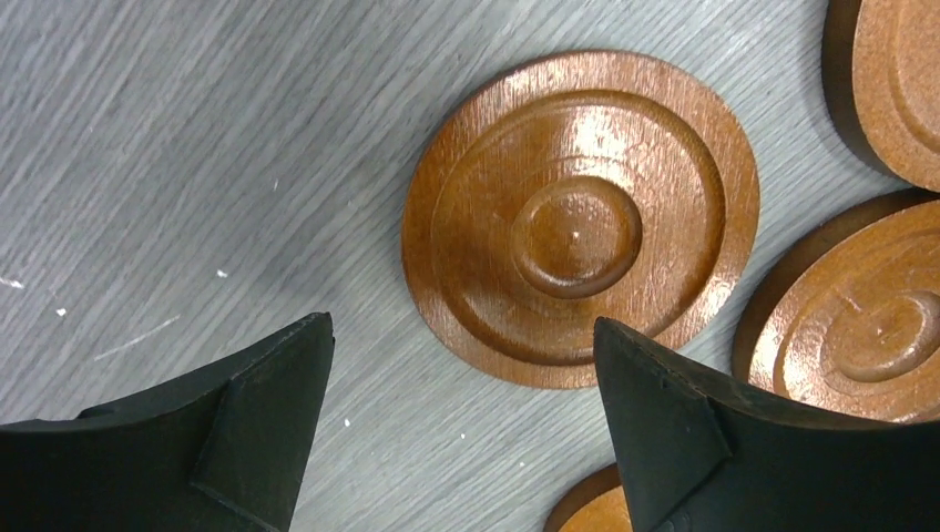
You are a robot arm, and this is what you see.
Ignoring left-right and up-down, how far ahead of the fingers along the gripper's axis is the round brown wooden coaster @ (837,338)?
0.9 cm.
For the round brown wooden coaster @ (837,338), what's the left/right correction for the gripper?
Right 13.6 cm.
